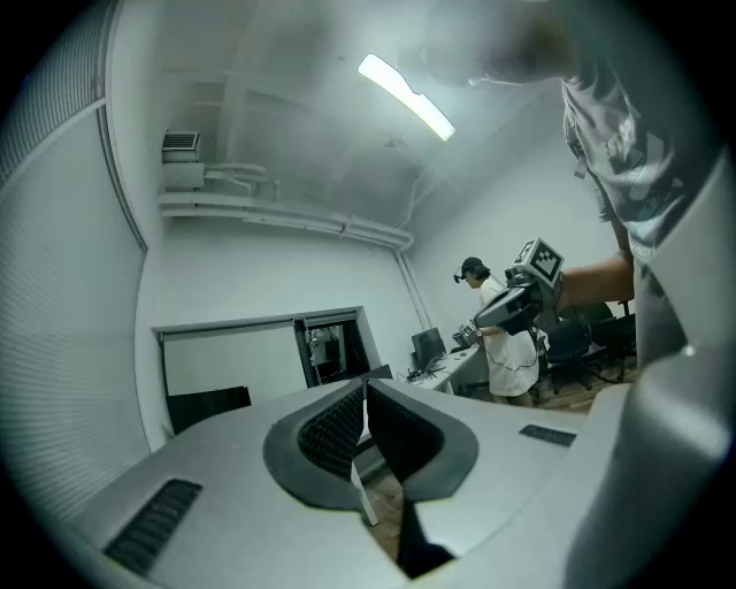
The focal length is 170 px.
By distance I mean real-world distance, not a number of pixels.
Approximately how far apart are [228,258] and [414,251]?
113.06 inches

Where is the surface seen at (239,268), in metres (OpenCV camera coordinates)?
(-1.261, -0.272, 1.498)

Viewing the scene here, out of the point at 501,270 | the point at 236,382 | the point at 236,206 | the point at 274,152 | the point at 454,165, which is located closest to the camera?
the point at 236,382

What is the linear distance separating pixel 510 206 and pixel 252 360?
3549 millimetres

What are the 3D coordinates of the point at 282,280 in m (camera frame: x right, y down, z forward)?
(-0.884, -0.166, 1.721)

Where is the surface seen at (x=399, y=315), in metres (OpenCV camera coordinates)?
(0.492, 0.294, 2.493)

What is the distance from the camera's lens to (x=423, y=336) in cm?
219.0

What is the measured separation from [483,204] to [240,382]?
3.628m

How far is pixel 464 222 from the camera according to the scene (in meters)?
2.363

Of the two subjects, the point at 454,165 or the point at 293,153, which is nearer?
the point at 293,153

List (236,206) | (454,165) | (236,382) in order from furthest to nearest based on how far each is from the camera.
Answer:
(454,165) → (236,206) → (236,382)

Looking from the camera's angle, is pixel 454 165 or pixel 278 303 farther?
pixel 454 165

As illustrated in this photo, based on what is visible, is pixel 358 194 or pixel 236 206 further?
pixel 358 194

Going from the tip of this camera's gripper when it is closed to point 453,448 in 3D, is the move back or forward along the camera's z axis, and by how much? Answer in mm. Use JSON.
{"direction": "back", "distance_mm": 67}

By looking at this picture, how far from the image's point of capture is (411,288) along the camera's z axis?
115.31 inches

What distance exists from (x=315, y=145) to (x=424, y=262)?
8.013 ft

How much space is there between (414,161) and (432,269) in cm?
178.7

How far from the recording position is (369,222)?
229.3 centimetres

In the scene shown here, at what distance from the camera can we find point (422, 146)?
187.7cm

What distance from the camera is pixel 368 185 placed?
2.437 meters

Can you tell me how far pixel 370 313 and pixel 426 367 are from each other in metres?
0.944

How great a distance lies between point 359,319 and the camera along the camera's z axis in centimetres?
223.6

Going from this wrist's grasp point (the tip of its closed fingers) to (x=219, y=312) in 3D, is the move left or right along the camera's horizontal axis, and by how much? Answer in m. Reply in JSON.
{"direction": "left", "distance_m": 1.280}

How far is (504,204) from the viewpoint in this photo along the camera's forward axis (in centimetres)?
187.3

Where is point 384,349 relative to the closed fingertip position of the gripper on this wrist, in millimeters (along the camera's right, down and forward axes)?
(221, 603, 1954)

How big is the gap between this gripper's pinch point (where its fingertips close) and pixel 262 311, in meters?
1.676

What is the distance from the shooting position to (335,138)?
1.671 metres
